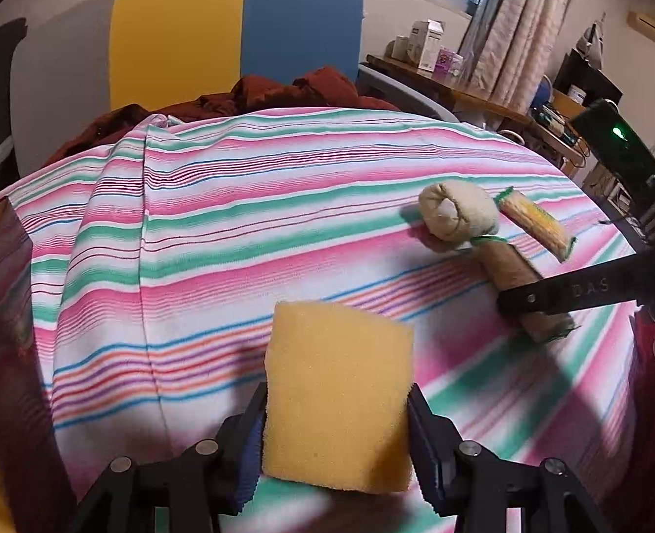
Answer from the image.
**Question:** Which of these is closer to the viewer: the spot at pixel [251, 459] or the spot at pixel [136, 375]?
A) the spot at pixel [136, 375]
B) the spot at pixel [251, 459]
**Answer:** B

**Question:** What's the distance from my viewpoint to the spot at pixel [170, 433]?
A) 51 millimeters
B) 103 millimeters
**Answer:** B

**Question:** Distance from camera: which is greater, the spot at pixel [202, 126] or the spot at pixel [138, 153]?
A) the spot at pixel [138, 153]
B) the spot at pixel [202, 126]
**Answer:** B

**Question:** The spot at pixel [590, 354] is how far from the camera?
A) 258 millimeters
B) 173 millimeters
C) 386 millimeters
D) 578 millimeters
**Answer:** B

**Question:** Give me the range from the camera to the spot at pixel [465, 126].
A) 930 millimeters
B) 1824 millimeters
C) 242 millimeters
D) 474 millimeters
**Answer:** D

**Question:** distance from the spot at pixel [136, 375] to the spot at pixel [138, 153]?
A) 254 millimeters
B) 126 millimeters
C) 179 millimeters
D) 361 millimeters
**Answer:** A

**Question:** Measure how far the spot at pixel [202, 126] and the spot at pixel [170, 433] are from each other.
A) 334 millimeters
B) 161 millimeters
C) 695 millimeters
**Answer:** A

